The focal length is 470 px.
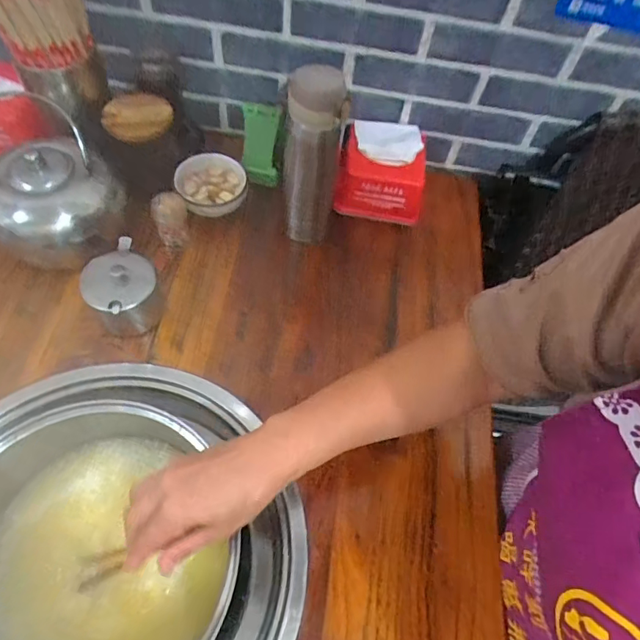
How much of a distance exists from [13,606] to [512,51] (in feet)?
2.58

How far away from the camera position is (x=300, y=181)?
0.57m

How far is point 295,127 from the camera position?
1.641 feet

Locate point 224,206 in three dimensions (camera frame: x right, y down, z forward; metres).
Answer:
(-0.126, -0.150, 0.625)

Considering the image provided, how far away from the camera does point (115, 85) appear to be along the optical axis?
65.3 centimetres

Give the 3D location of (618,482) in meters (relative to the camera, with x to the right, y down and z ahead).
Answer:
(0.148, 0.080, 0.235)

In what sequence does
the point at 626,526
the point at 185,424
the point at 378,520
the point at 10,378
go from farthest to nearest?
the point at 10,378 > the point at 378,520 > the point at 185,424 > the point at 626,526

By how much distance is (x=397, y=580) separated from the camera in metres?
0.46

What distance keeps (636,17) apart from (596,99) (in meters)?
0.12

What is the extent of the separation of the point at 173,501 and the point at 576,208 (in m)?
0.73

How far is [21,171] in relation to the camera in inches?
20.41

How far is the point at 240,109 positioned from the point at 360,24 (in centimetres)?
19.8

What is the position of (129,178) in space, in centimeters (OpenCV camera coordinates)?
(-25.9, -19.3, 64.5)

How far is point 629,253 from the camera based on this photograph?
25.2 centimetres

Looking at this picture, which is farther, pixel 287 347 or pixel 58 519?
pixel 287 347

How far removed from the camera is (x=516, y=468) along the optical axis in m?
0.53

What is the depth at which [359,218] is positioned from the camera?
0.70 metres

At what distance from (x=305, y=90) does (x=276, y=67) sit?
19.6cm

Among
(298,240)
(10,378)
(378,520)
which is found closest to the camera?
(378,520)

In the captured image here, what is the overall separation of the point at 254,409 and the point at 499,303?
29.0 cm

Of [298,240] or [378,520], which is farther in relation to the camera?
[298,240]

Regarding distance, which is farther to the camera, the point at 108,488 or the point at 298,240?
the point at 298,240

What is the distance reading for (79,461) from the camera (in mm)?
491
